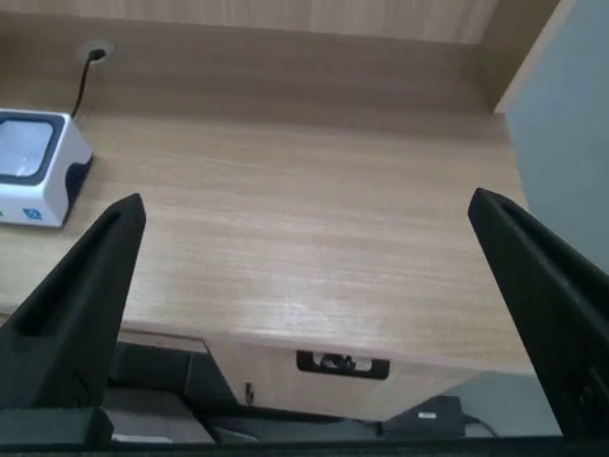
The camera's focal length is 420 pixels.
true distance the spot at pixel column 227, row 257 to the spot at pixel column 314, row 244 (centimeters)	9.2
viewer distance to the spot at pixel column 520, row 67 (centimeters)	51.7
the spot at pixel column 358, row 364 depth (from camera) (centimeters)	46.3
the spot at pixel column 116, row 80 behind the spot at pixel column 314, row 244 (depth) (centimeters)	11.2
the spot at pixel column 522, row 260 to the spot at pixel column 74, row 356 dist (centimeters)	10.1
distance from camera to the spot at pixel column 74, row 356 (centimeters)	7.6
